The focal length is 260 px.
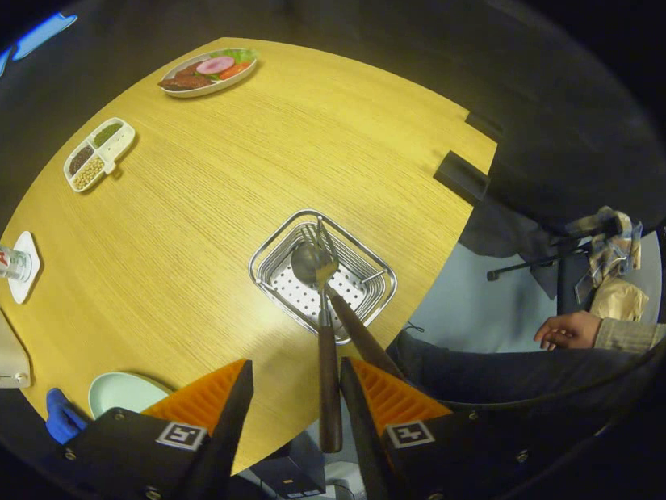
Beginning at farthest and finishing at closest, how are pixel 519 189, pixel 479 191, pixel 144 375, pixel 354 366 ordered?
pixel 519 189 > pixel 479 191 > pixel 144 375 > pixel 354 366

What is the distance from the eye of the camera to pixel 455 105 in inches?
15.84

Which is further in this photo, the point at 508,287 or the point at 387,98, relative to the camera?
the point at 508,287

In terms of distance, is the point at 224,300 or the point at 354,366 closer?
the point at 354,366

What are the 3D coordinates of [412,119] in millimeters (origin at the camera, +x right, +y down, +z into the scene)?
(136, -245, 372)

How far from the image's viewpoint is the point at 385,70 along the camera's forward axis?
0.421m

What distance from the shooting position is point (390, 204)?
31.7 centimetres

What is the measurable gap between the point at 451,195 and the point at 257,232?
26.0 cm

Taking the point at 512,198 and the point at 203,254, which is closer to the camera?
the point at 203,254

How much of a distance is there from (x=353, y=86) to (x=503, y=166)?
765 millimetres

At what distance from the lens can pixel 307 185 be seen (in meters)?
0.317

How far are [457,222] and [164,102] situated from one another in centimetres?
56.3

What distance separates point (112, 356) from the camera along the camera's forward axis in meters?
0.226

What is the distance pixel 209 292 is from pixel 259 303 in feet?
0.196

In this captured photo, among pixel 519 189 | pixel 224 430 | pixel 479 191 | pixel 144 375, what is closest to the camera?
pixel 224 430

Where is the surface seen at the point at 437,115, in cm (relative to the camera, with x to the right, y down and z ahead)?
(19.2, -27.1, 38.4)

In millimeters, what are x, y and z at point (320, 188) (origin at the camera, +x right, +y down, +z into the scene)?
(-14, -86, 317)

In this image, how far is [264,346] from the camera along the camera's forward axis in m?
0.255

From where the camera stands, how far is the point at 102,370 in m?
0.217

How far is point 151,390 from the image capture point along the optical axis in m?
0.215

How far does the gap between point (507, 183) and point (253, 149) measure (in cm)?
104.3

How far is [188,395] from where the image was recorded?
0.083 metres

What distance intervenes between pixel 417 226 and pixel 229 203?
9.11 inches
